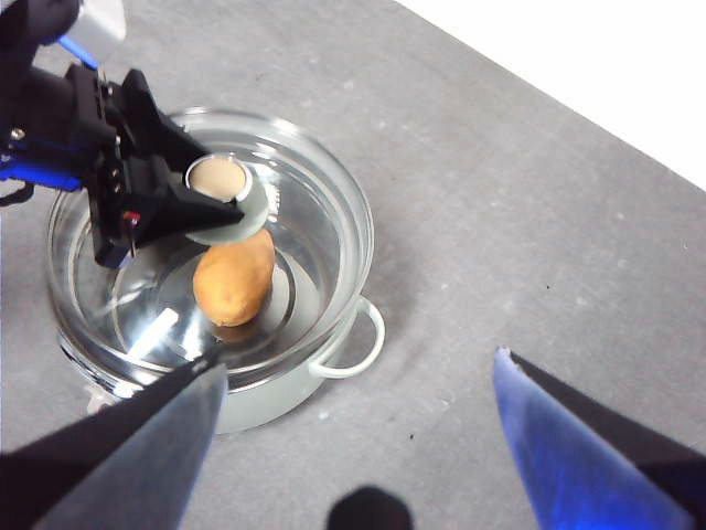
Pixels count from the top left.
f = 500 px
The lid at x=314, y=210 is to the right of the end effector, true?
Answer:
no
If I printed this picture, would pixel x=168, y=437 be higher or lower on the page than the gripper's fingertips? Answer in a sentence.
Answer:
In the picture, pixel x=168, y=437 appears lower than the gripper's fingertips.
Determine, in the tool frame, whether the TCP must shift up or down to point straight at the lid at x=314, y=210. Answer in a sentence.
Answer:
To aim directly at the lid at x=314, y=210, the end effector must shift, in its own frame, down.
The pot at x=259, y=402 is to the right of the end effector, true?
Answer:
no
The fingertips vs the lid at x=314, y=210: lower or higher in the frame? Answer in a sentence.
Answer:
In the frame, the fingertips appear lower than the lid at x=314, y=210.
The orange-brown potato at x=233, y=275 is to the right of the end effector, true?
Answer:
no
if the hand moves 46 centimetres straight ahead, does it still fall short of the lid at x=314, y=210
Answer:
no
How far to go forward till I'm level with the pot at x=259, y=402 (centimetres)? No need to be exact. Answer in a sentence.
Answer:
The approach depth from the fingertips to the pot at x=259, y=402 is about 20 centimetres.
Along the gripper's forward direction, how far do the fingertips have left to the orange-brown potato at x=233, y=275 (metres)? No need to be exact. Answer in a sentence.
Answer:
Moving straight along its axis, the tool tip reaches the level of the orange-brown potato at x=233, y=275 after 0.27 metres.
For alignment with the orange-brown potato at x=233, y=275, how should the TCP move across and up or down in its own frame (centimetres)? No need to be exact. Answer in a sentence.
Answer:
To center the orange-brown potato at x=233, y=275 on the tool axis, the gripper moves 11 centimetres to the left and 9 centimetres down.
